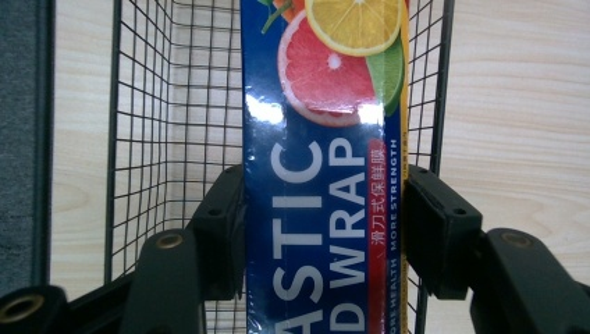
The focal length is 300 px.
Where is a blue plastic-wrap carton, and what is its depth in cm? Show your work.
Pixel: (323, 173)
Opposite edges: (243, 167), (406, 166)
Apparent span = √((406 - 243)² + (167 - 166)²) = 163 px
Actual span ≈ 4.0 cm
Distance from the camera = focal length · actual span / apparent span = 300 · 4.0 / 163 = 7.4 cm
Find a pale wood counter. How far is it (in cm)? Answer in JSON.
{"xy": [516, 105], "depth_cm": 23.1}
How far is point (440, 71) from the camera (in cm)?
13.8
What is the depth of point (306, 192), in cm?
7.2
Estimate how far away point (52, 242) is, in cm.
20.0
